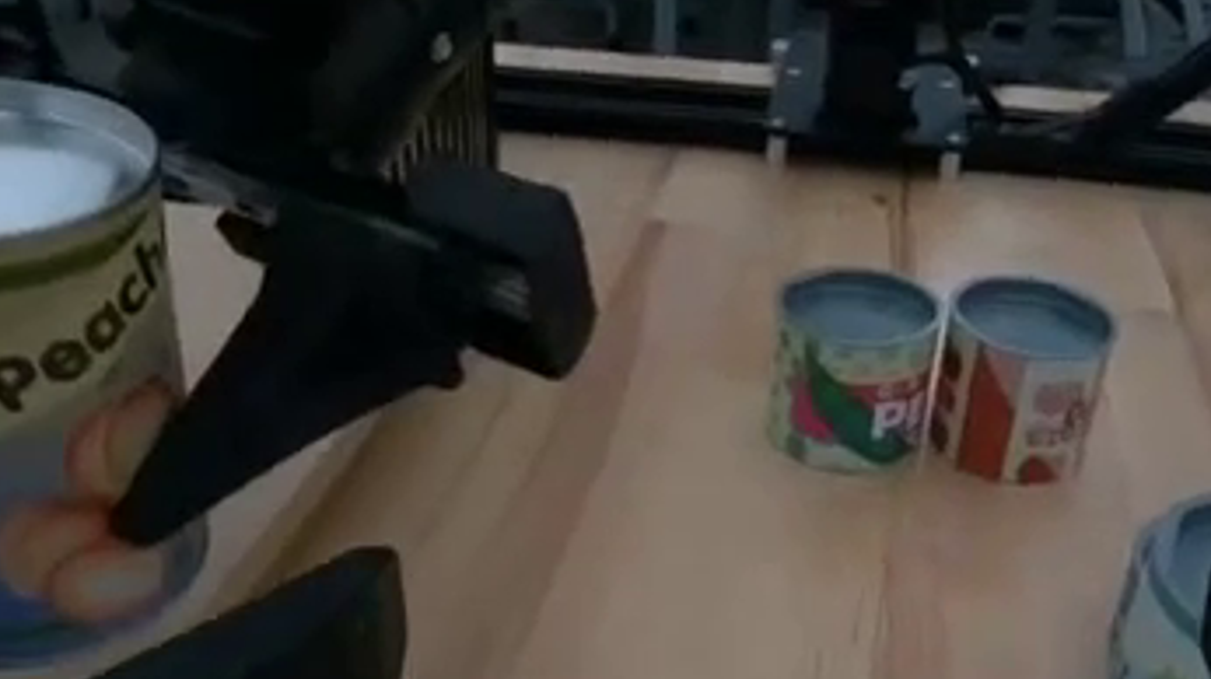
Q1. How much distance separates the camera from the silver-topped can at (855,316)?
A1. Approx. 44.1 cm.

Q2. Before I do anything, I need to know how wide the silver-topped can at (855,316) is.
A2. Approx. 5.7 cm.

